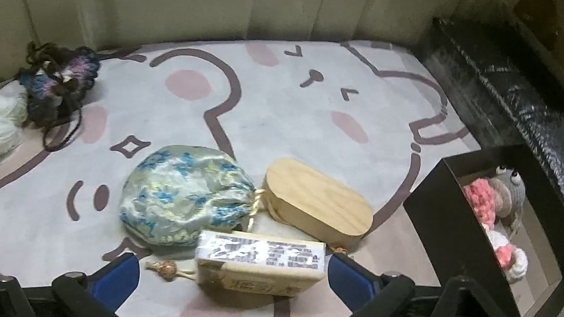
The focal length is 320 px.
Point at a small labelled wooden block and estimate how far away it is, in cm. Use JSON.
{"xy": [261, 262], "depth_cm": 17.3}
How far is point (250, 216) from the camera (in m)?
0.23
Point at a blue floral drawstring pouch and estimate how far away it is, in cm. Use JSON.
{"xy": [186, 194], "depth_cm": 21.7}
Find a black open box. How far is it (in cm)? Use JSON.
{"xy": [490, 213], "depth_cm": 21.3}
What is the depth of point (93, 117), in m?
0.29
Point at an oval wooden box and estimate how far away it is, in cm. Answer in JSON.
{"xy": [318, 203], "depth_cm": 23.4}
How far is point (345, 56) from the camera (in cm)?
37.4
